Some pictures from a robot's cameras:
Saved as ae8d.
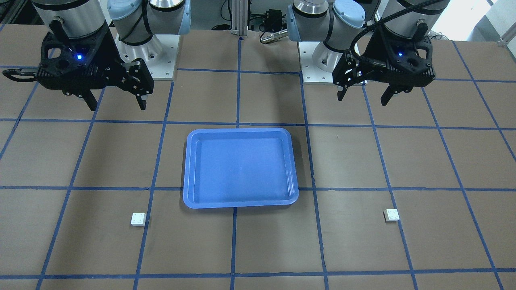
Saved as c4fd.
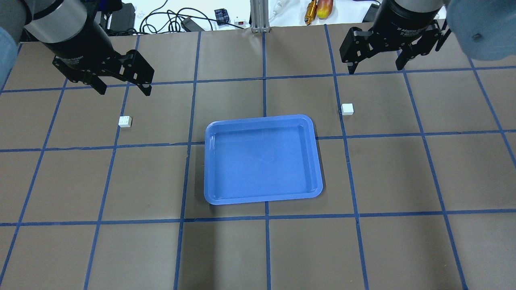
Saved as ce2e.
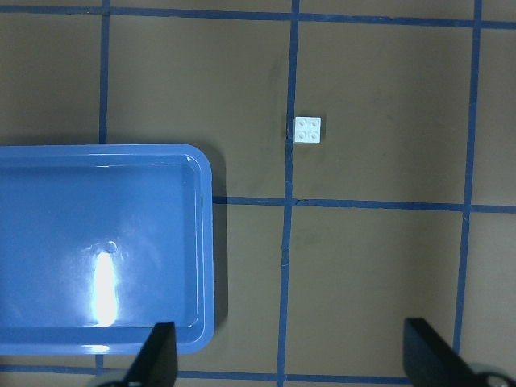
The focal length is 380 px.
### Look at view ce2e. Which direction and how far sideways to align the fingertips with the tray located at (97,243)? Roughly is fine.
Approximately 23 centimeters to the left.

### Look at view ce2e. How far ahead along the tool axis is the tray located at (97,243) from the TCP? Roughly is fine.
34 centimeters in the pointing direction.

